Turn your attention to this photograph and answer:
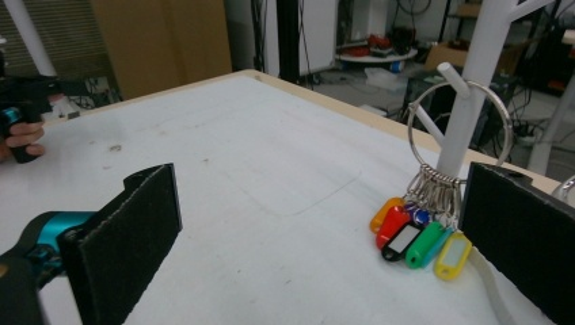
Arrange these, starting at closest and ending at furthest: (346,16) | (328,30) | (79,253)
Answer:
(79,253) → (328,30) → (346,16)

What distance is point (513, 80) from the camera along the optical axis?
1463 mm

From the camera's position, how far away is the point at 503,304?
0.21 metres

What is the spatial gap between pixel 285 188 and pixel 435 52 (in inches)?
97.75

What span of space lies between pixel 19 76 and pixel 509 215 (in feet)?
1.85

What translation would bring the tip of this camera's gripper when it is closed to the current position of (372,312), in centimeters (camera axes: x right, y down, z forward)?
(5.6, 10.7, 11.0)

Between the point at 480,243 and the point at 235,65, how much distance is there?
109.36 inches

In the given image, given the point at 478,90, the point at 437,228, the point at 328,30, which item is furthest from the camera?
the point at 328,30

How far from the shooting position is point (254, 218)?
31.2 cm

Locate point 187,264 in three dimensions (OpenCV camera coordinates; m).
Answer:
(-0.090, 0.093, 0.265)

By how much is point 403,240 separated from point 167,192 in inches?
9.11

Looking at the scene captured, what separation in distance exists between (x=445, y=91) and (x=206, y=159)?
148.1 cm

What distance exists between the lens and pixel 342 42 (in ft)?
9.60

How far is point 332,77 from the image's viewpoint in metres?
2.76

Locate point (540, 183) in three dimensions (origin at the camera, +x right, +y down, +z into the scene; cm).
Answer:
(31.3, 2.7, 36.2)

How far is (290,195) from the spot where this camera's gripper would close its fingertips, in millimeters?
231

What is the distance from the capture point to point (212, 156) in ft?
1.38

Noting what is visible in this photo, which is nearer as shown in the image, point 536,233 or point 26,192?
point 536,233

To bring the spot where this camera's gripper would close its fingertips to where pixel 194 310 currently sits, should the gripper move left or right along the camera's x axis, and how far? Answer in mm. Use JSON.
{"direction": "left", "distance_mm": 81}

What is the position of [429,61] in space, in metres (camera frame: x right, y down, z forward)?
(1.164, -0.825, 2.404)

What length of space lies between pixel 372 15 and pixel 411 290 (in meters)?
3.12

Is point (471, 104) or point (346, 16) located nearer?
point (471, 104)

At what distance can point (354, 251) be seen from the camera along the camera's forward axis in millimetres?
271

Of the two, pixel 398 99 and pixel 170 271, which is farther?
pixel 398 99

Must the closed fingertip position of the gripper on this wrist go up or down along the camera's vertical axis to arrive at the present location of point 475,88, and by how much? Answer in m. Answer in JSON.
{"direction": "up", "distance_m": 0.061}

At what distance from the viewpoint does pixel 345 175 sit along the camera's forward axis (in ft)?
1.21

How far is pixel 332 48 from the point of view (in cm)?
265.3
